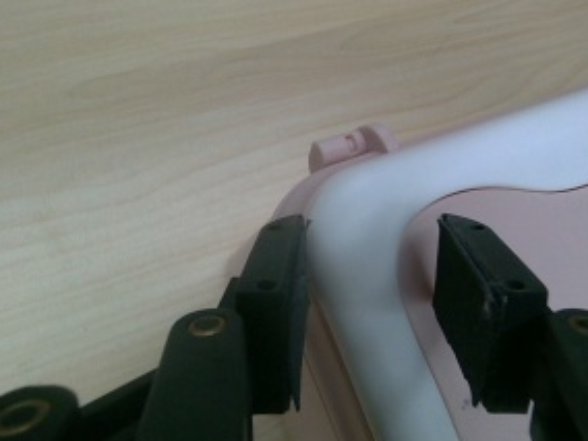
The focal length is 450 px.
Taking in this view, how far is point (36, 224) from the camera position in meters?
0.230

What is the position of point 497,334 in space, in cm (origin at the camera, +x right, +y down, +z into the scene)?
(3.4, 1.9, 7.3)

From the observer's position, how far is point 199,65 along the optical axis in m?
0.267

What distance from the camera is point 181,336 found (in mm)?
70

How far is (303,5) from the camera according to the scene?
29.2cm

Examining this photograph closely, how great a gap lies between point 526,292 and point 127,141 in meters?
0.225

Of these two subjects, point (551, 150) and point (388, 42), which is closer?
point (551, 150)

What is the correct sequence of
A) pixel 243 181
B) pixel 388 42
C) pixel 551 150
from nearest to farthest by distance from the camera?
pixel 551 150, pixel 243 181, pixel 388 42

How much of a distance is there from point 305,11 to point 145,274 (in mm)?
191

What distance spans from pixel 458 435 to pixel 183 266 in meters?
0.178

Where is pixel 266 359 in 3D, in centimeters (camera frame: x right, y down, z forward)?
(-0.5, 2.4, 7.7)

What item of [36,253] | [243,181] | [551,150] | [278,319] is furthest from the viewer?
[243,181]

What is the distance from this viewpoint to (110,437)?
6.5cm

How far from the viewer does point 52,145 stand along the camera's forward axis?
238 millimetres

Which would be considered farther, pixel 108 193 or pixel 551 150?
pixel 108 193

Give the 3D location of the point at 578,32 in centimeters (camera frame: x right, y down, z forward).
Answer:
(24.2, -16.0, 36.2)

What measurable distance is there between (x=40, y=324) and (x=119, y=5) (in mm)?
176

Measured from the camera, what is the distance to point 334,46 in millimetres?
293

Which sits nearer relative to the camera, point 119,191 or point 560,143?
point 560,143

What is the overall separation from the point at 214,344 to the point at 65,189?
20.1 centimetres

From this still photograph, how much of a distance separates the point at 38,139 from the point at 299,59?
153mm

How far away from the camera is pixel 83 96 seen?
0.247m

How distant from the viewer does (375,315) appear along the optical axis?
9.9cm
